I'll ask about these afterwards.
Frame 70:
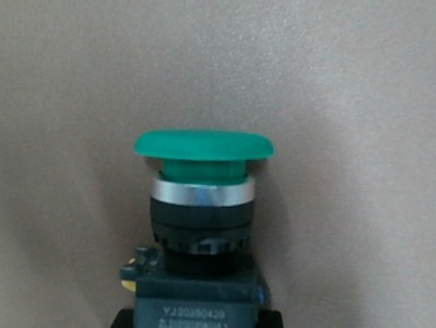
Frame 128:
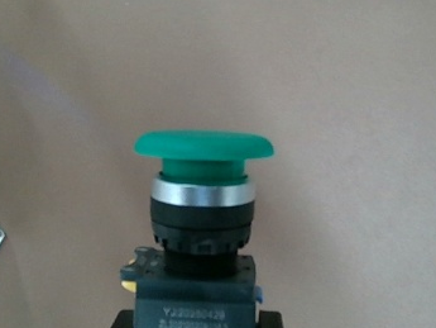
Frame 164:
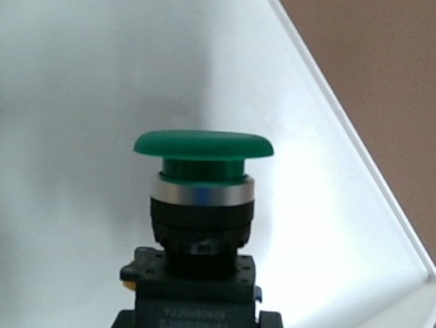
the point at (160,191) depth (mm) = 134
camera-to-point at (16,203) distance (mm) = 256
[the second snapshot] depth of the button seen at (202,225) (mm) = 125
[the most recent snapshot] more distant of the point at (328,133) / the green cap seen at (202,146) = point at (328,133)
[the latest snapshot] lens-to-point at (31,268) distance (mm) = 259
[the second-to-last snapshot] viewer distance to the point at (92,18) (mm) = 403
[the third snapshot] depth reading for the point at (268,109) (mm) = 263
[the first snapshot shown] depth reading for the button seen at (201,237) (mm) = 125
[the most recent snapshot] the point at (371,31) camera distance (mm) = 290
